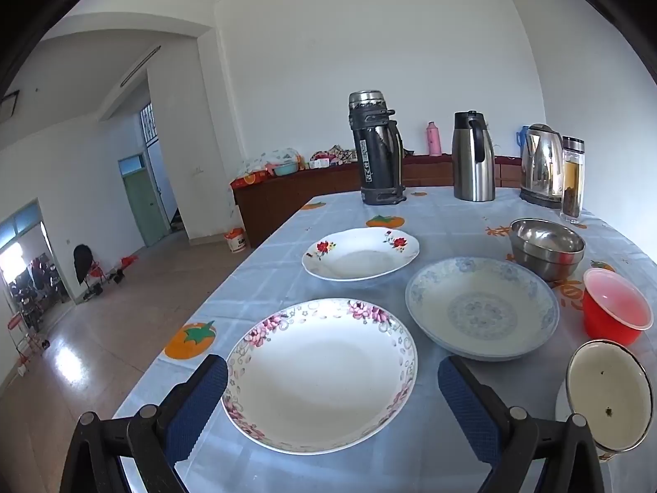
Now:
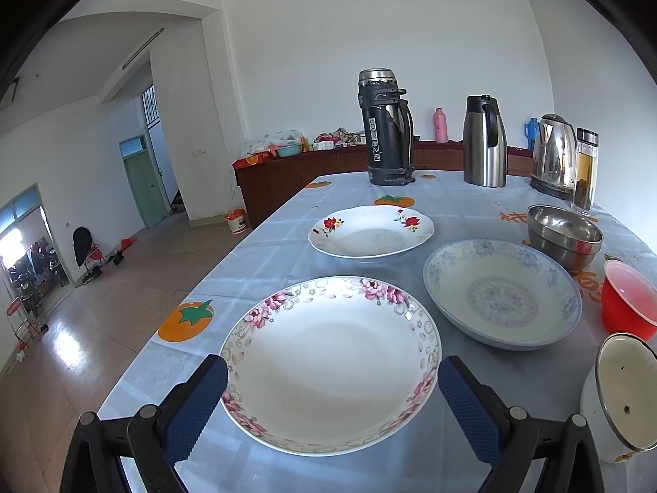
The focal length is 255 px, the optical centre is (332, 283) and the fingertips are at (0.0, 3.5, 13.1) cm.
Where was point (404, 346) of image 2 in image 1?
[386, 360]
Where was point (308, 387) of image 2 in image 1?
[302, 397]
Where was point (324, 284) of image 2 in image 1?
[316, 306]
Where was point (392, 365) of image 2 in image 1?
[375, 376]
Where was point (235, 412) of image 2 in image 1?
[237, 419]
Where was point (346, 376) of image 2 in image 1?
[335, 387]
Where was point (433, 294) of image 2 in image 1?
[413, 312]
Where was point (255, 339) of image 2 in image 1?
[255, 356]
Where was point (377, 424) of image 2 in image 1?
[360, 428]
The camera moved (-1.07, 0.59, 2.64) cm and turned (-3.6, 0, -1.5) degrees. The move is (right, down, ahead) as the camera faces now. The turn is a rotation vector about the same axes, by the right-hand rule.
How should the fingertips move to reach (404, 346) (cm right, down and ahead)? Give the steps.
Match in image 1: (386, 360)
Lens distortion: small
Without the rotation = (386, 360) rotated by (3.6, 0, 1.5) degrees = (383, 344)
Disparity in x = 383 - 404 = -21 px
Pixels from centre = 383 - 332 = 51 px
Depth = (focal length · move right - pixels from centre · move ahead) / disparity = (255 · (-1.07) - 51 · 2.64) / (-21) = (-272.85 - 134.64) / (-21) = -407.49 / (-21) = 19.4 cm
Right of the camera ≈ 5.8 cm
Down from the camera ≈ 5.0 cm
Offset = (right, down, depth) - fingertips = (5.8, 5.0, 19.4) - (0.0, 3.5, 13.1) = (5.8, 1.5, 6.3) cm
Between the fingers? no
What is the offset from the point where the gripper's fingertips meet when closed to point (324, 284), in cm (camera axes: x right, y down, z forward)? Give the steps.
Match in image 1: (316, 306)
Lens distortion: small
Without the rotation = (316, 306) rotated by (3.6, 0, 1.5) degrees = (316, 289)
Disparity in x = 316 - 324 = -8 px, too small to triangulate
Depth ≈ 25.6 cm
Right of the camera = (x - centre x) · depth / focal length = (324 - 332) · 25.6 / 255 = -0.8 cm
Down from the camera = (y - centre y) · depth / focal length = (284 - 283) · 25.6 / 255 = 0.1 cm
Offset = (right, down, depth) - fingertips = (-0.8, 0.1, 25.6) - (0.0, 3.5, 13.1) = (-0.8, -3.4, 12.5) cm
Between the fingers? no
